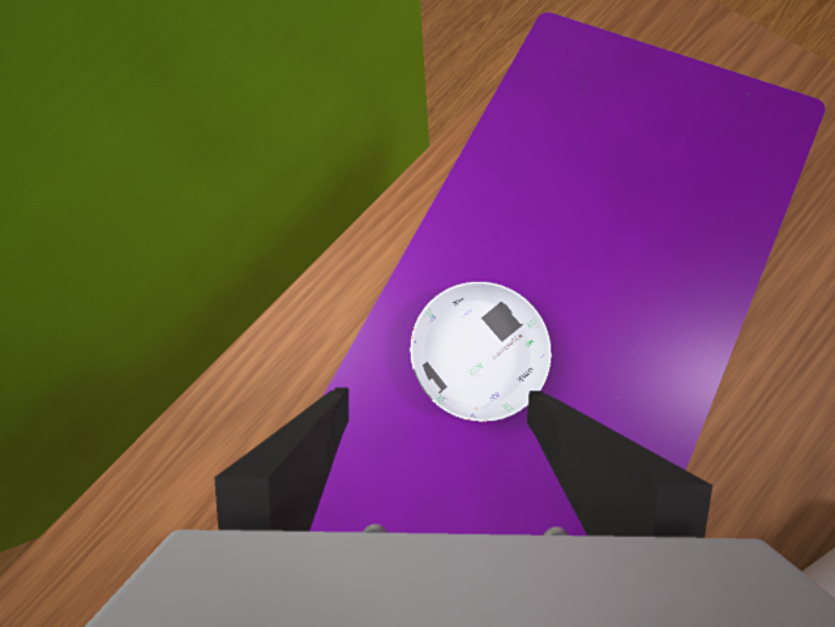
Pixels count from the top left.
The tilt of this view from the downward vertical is 12 degrees.
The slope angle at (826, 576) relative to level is 88 degrees.
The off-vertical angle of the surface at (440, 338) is 90 degrees.
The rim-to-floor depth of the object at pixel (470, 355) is 2.3 centimeters.
